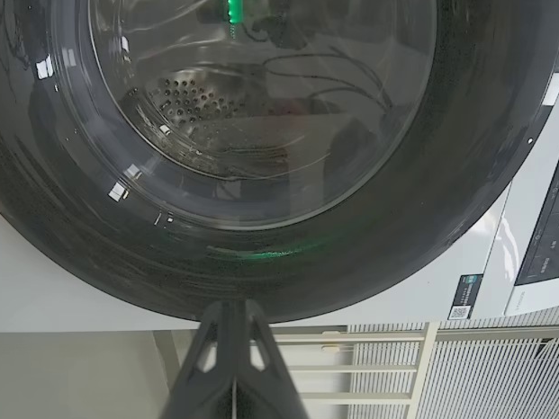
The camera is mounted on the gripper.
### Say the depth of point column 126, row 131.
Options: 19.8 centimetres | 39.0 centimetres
39.0 centimetres

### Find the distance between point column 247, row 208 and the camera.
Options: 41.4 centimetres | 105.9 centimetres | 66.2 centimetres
41.4 centimetres

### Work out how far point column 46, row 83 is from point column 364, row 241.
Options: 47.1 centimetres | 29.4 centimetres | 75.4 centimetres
29.4 centimetres

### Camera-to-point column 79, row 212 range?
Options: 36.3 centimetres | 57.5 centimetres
36.3 centimetres

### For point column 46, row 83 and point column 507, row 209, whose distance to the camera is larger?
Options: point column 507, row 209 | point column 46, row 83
point column 507, row 209

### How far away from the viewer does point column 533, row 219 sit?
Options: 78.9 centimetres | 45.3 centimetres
45.3 centimetres

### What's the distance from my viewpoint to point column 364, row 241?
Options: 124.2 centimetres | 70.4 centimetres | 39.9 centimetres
39.9 centimetres

